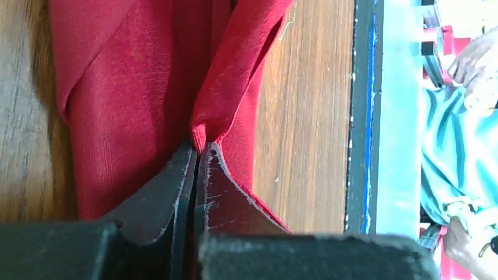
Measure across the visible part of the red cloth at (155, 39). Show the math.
Actual size ≈ 6.7 cm
Endpoints: (52, 39), (275, 39)
Size in the image = 275 − 52 = 223 px
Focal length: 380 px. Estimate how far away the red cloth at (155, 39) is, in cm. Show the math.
Depth = focal length × actual size / size in the image = 380 × 6.7 / 223 = 11.4 cm
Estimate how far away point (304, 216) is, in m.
0.269
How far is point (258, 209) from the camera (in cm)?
8.4
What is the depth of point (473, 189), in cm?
94.7
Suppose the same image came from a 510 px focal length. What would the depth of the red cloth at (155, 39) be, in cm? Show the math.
Depth = focal length × actual size / size in the image = 510 × 6.7 / 223 = 15.3 cm
